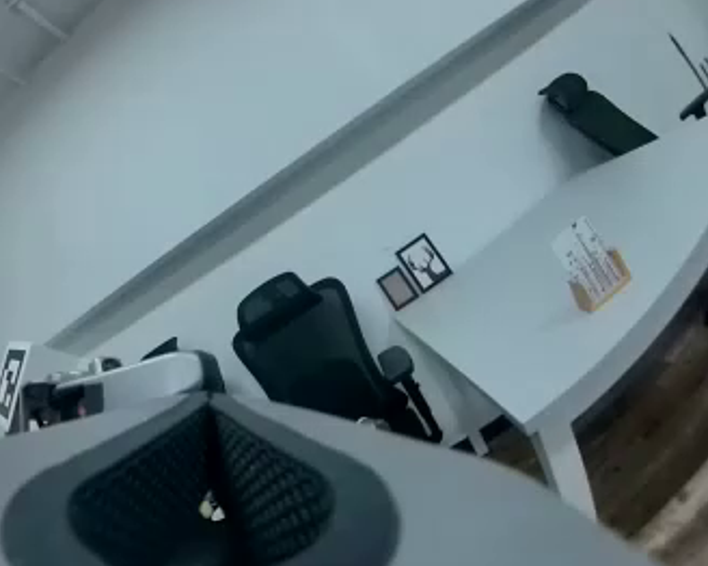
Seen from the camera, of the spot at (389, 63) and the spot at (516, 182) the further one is the spot at (516, 182).
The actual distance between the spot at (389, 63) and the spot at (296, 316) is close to 3.5ft.
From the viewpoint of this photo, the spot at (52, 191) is 3.6ft away.
